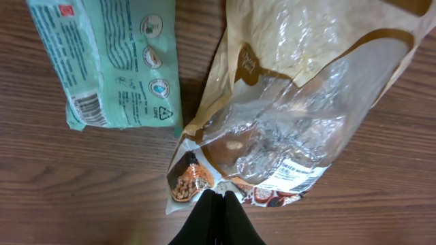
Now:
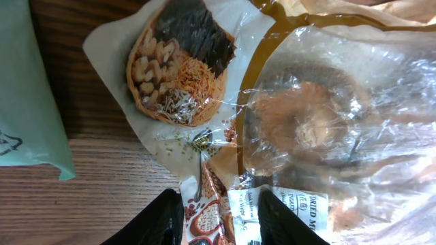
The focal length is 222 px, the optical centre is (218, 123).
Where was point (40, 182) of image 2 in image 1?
[152, 139]
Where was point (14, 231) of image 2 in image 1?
[130, 169]
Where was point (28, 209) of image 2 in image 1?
[141, 155]
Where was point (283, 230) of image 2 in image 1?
on the gripper
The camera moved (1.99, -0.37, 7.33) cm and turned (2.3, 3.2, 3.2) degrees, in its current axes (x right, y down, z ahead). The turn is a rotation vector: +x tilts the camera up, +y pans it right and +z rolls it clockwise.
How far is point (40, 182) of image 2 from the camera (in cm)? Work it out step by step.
Same point in image 1: (152, 139)
Lens distortion: small
Corrected for the turn = (152, 139) rotated by (-2.3, -3.2, -3.2) degrees = (139, 152)
Disparity in x = 139 - 40 = 99 px
Pixels from centre = 139 - 218 = -79 px
Depth = (focal length · move right - pixels from centre · move ahead) / disparity = (222 · 1.99 - (-79) · 7.33) / 99 = (441.78 - (-579.07)) / 99 = 1020.85 / 99 = 10.3 cm
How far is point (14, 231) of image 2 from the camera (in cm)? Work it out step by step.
Same point in image 1: (130, 169)
Lens distortion: small
Corrected for the turn = (130, 169) rotated by (-2.3, -3.2, -3.2) degrees = (117, 185)
Disparity in x = 117 - 14 = 103 px
Pixels from centre = 117 - 218 = -101 px
Depth = (focal length · move right - pixels from centre · move ahead) / disparity = (222 · 1.99 - (-101) · 7.33) / 103 = (441.78 - (-740.33)) / 103 = 1182.11 / 103 = 11.5 cm
